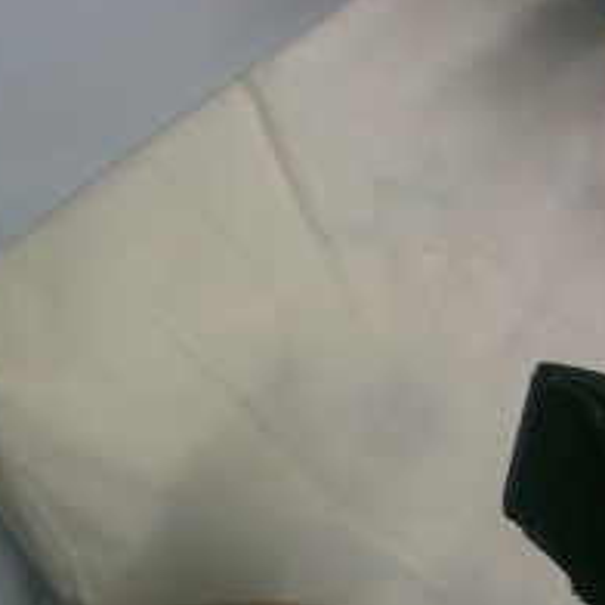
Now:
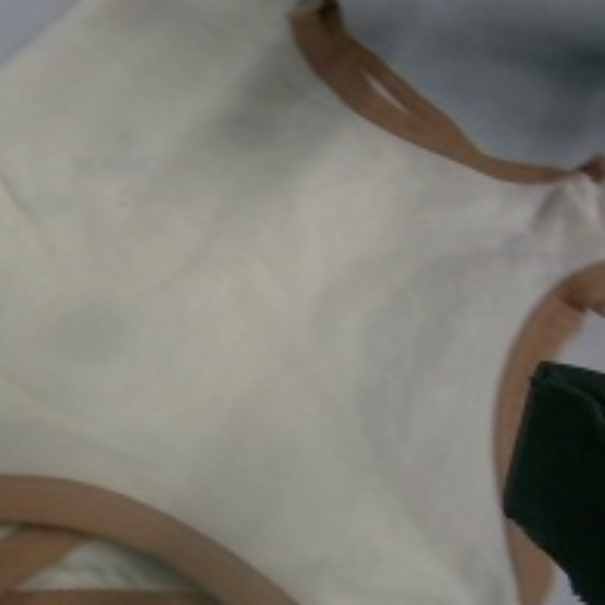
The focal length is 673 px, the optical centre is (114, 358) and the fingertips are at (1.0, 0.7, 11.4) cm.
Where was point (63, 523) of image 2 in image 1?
out of view
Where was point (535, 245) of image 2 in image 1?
out of view
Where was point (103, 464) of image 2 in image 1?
[413, 603]
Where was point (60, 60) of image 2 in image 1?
[365, 44]
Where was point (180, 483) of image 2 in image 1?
out of view
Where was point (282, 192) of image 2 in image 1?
out of view
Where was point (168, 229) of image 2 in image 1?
[483, 293]
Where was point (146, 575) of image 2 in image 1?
out of view
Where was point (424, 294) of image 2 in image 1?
out of view
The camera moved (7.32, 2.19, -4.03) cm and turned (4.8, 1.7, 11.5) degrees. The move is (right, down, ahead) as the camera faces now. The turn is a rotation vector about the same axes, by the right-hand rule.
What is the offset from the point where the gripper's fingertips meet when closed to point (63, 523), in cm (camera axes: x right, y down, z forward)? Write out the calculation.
In image 1: out of view, so can't triangulate
Estimated depth ≈ 16.8 cm
Right of the camera = (x - centre x) × depth / focal length = (63 - 114) × 16.8 / 673 = -1.3 cm
Down from the camera = (y - centre y) × depth / focal length = (523 - 358) × 16.8 / 673 = 4.1 cm
From the fingertips = (right, down, depth) - fingertips = (-1.3, 4.1, 16.8) - (1.0, 0.7, 11.4) = (-2.3, 3.4, 5.4) cm
If I closed now, would that point be between the fingertips? no
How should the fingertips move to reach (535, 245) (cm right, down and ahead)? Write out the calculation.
In image 1: out of view, so can't triangulate
Estimated depth ≈ 23.7 cm
Right of the camera ≈ 15.0 cm
Down from the camera ≈ -4.0 cm
From the fingertips = (right, down, depth) - fingertips = (15.0, -4.0, 23.7) - (1.0, 0.7, 11.4) = (14.0, -4.7, 12.3) cm
If I closed now, would that point be between the fingertips? no
